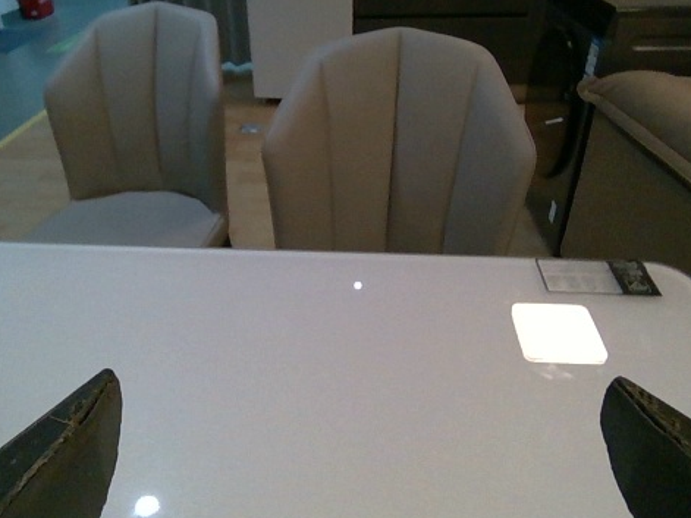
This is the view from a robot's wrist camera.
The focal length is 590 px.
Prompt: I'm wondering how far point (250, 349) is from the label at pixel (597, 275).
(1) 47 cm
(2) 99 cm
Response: 1

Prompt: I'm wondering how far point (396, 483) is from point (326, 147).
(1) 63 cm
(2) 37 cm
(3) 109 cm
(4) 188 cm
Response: 1

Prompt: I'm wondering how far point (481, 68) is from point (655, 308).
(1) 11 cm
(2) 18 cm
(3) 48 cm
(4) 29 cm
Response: 3

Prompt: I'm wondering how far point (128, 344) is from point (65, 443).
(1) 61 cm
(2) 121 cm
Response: 1

